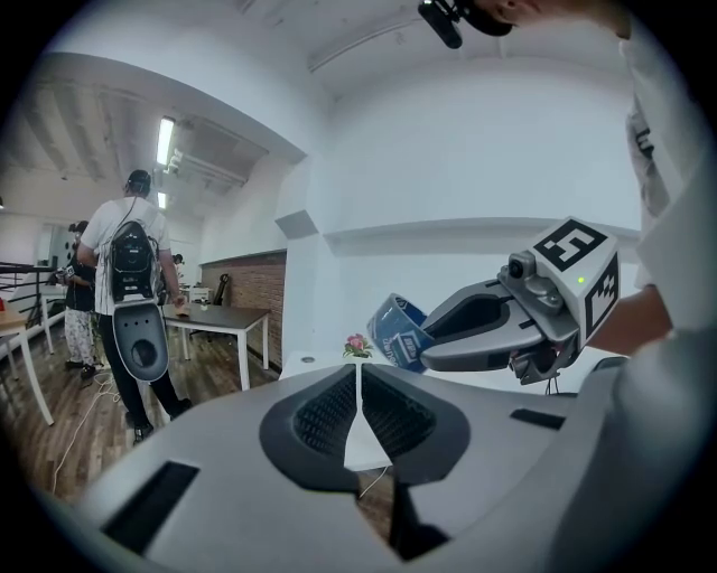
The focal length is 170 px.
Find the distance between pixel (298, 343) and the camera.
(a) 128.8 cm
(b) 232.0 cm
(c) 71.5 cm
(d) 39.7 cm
(a) 128.8 cm
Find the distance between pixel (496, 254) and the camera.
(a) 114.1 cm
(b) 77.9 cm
(b) 77.9 cm
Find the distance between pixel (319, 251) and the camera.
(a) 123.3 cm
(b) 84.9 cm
(a) 123.3 cm
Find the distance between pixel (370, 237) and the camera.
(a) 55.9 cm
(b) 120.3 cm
(b) 120.3 cm
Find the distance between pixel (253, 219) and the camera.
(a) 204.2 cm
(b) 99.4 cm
(a) 204.2 cm
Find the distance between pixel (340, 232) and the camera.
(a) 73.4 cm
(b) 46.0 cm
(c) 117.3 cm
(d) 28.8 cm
(c) 117.3 cm
